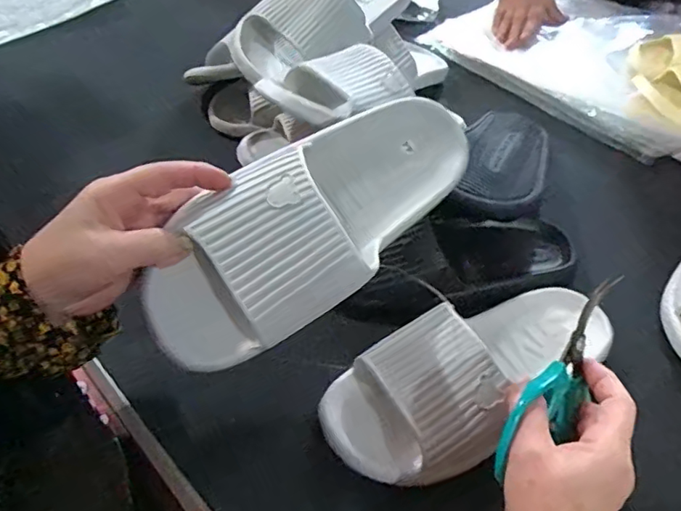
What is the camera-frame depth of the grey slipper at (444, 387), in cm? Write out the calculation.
Edge pixels: (341, 460), (586, 298)
Physical size across the view ≈ 22.9 cm
Size in pixels = sqrt((586 - 341)^2 + (460 - 298)^2) = 294 px
Focal length ≈ 540 px
Distance from the camera = focal length * physical size / size in pixels = 540 * 22.9 / 294 = 42.1 cm
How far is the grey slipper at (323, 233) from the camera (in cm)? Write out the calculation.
Edge pixels: (149, 325), (463, 127)
Physical size across the view ≈ 25.6 cm
Size in pixels = sqrt((463 - 149)^2 + (325 - 127)^2) = 371 px
Distance from the camera = focal length * physical size / size in pixels = 540 * 25.6 / 371 = 37.3 cm
